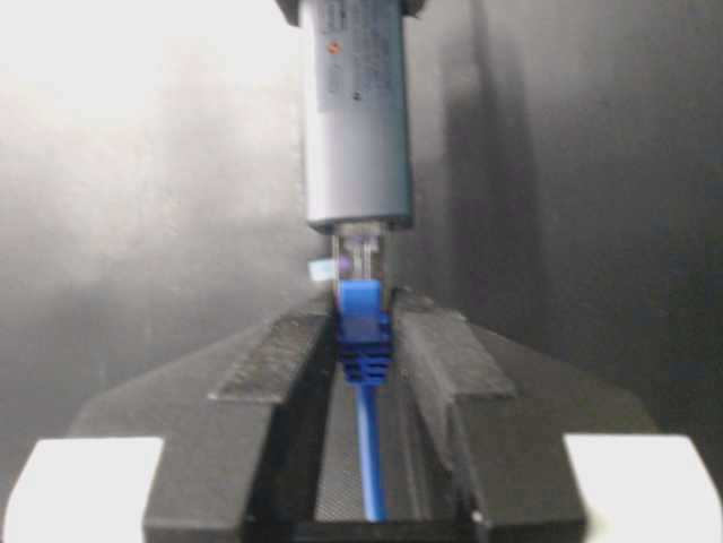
Question: How far away from the viewer does the blue boot @ (362,330) sit? Write numbers in words.
Answer: fifteen centimetres

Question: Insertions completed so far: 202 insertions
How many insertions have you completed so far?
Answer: I have completed 202 insertions so far.

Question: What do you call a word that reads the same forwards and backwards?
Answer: A palindrome

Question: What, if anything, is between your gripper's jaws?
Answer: A blue cable's plug end

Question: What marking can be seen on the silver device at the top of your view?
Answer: Small printed text and an orange mark

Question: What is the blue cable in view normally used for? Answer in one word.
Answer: Networking

